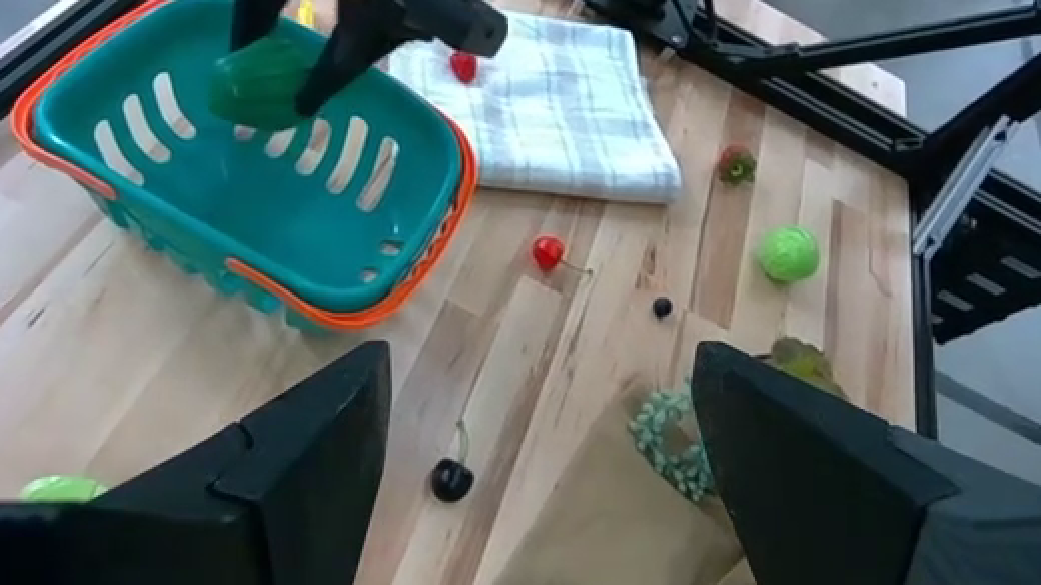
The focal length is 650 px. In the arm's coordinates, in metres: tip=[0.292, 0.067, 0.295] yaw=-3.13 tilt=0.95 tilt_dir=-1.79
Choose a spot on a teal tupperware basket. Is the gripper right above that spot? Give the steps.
Teal tupperware basket: pixel (307, 213)
Going straight down, the gripper lands at: (350, 581)
Gap right in the picture ≈ -0.060 m
Gap up in the picture ≈ 0.236 m
Picture right, in the arm's axes = (cos(yaw), sin(yaw)) = (cos(-3.13), sin(-3.13)) = (-1.000, -0.012)
Picture up, in the arm's axes = (-sin(yaw), cos(yaw)) = (0.012, -1.000)
Move = gap right × picture right + gap up × picture up = -0.060 × (-1.000, -0.012) + 0.236 × (0.012, -1.000) = (0.063, -0.235) m
Target = tip + move = (0.292, 0.067) + (0.063, -0.235) = (0.355, -0.168) m
Distance to move = √(0.063² + (-0.235)²) = 0.243 m
Lined up (within 0.02 m)? 0.243 ≥ 0.02, so no
